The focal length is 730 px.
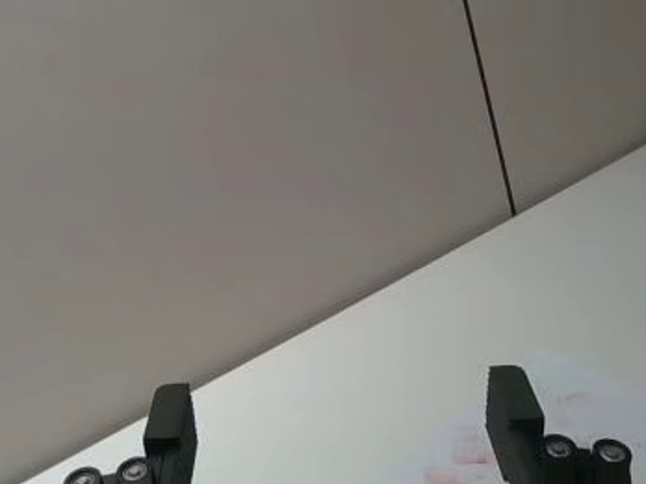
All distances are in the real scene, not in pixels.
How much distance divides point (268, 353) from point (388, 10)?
26.4 cm

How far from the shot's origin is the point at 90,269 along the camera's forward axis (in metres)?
0.47

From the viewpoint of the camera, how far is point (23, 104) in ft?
1.39

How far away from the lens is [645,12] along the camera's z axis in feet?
2.15

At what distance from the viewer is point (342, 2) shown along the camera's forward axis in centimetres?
50.8

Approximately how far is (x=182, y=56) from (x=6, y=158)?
0.412 ft

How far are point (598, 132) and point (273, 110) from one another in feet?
1.07

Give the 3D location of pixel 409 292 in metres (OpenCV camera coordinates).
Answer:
(0.064, 0.036, 0.555)

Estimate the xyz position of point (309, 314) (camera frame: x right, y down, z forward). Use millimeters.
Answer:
(-11, 53, 556)

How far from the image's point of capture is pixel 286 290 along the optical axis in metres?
0.54

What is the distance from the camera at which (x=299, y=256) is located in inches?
21.27

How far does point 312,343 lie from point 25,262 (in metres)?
0.20

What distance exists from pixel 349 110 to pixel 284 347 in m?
0.18

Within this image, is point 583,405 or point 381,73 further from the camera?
point 381,73

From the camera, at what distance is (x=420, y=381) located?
460mm

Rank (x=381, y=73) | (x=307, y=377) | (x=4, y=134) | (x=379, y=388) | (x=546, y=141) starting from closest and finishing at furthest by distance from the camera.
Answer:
(x=4, y=134), (x=379, y=388), (x=307, y=377), (x=381, y=73), (x=546, y=141)

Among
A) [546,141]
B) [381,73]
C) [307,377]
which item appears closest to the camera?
[307,377]

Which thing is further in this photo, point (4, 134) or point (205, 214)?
point (205, 214)

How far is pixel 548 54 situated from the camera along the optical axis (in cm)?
61.2

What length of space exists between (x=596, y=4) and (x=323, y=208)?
1.024 ft

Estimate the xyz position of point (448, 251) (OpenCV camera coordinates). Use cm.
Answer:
(10.2, 0.7, 60.8)

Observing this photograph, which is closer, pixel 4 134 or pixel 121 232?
pixel 4 134

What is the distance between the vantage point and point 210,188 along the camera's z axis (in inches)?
19.44
